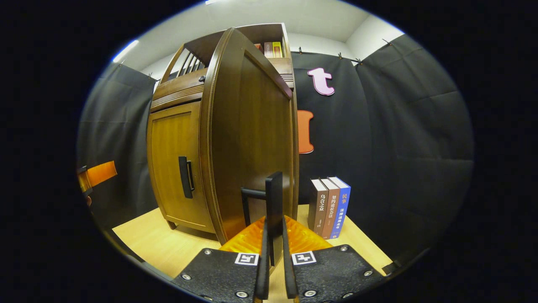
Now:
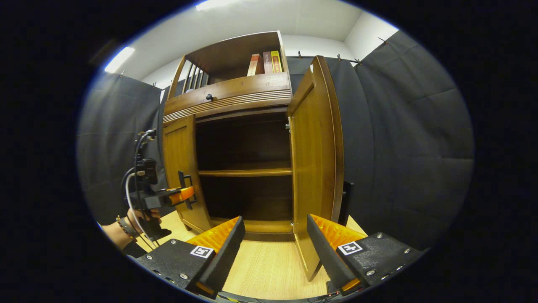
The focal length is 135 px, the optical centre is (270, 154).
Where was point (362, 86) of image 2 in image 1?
[362, 85]
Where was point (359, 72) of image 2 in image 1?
[360, 71]
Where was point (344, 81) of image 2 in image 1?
[343, 79]
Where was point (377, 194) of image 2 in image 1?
[373, 195]
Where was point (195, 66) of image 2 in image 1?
[192, 55]
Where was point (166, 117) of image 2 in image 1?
[155, 102]
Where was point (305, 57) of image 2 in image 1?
[306, 53]
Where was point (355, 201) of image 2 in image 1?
[351, 202]
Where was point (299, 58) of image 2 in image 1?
[300, 54]
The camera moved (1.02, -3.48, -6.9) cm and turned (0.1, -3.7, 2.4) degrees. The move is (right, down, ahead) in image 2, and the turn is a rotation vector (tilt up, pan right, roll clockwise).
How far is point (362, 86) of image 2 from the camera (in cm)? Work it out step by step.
Match in image 1: (362, 85)
Lens distortion: too large to triangulate
Depth ≈ 85.0 cm
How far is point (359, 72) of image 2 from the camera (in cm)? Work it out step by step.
Match in image 1: (360, 71)
Lens distortion: too large to triangulate
Depth ≈ 82.3 cm
